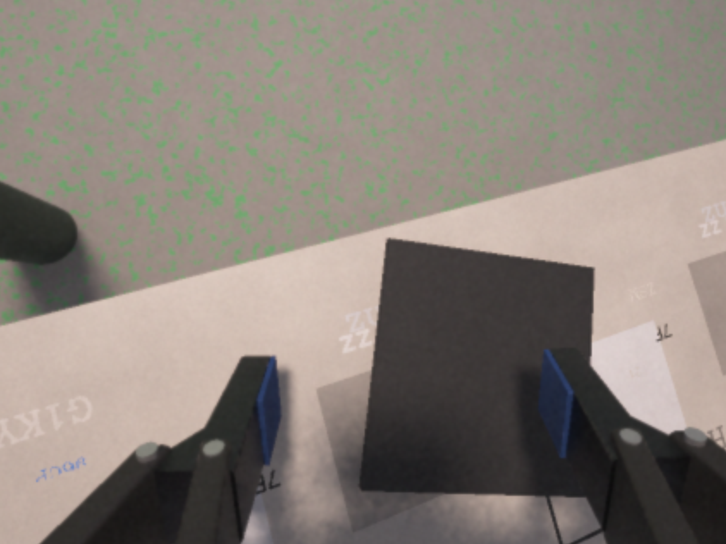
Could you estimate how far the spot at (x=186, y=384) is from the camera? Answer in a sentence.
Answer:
The spot at (x=186, y=384) is at a depth of 0.180 metres.
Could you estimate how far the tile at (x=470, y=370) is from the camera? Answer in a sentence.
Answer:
The tile at (x=470, y=370) is at a depth of 0.197 metres.
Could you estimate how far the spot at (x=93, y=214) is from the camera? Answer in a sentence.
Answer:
The spot at (x=93, y=214) is at a depth of 0.796 metres.
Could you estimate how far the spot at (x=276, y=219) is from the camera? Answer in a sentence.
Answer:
The spot at (x=276, y=219) is at a depth of 0.853 metres.
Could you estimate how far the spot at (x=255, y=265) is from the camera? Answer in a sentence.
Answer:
The spot at (x=255, y=265) is at a depth of 0.186 metres.
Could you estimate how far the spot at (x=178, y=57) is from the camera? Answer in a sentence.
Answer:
The spot at (x=178, y=57) is at a depth of 0.828 metres.
